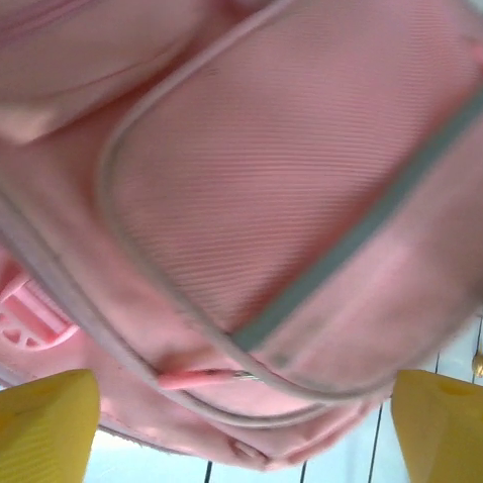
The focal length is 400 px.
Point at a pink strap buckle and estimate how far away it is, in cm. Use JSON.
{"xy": [27, 318], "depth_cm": 16.6}
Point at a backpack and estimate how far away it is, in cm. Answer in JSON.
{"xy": [237, 207], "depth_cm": 15.1}
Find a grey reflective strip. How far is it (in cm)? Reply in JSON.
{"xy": [254, 333], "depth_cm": 14.7}
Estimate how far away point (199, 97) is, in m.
0.15
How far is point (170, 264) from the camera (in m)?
0.15
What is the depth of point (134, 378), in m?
0.18
